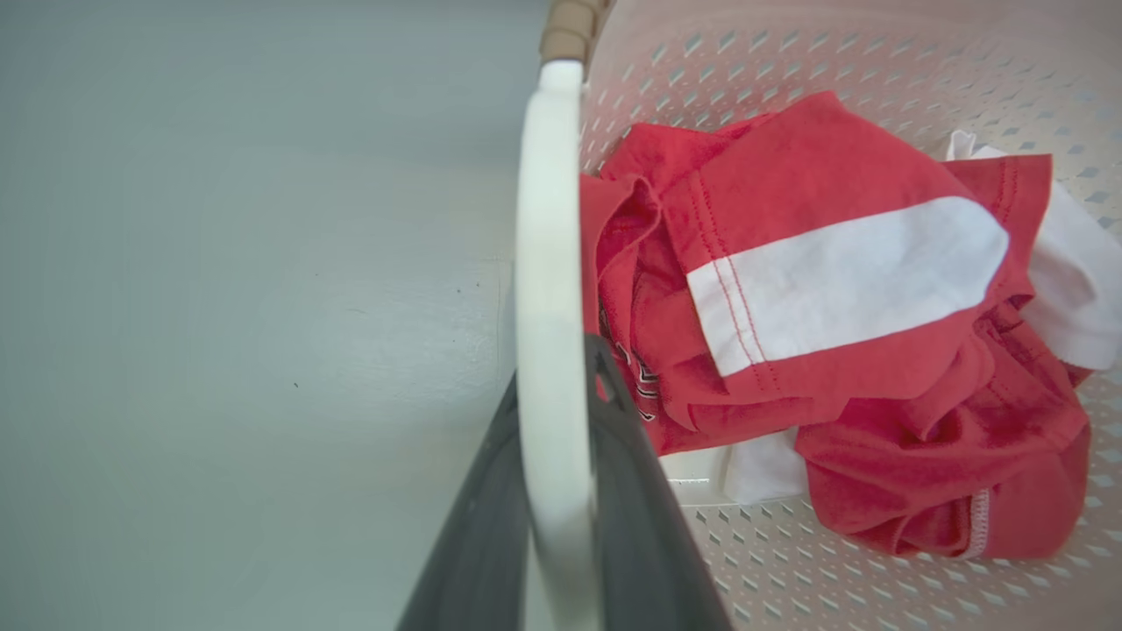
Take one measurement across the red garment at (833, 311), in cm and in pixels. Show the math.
True span ≈ 17.7 cm
Endpoints: (826, 94), (842, 531)
Span in the image = √((842 − 826)² + (531 − 94)²) = 437 px
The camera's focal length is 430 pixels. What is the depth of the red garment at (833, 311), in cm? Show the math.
Depth = focal length × true span ÷ span in the image = 430 × 17.7 ÷ 437 = 17.4 cm
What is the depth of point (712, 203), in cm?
14.9
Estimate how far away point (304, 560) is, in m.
0.229
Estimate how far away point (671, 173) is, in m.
0.163
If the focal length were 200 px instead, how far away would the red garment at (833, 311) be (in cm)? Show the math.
Depth = focal length × true span ÷ span in the image = 200 × 17.7 ÷ 437 = 8.1 cm
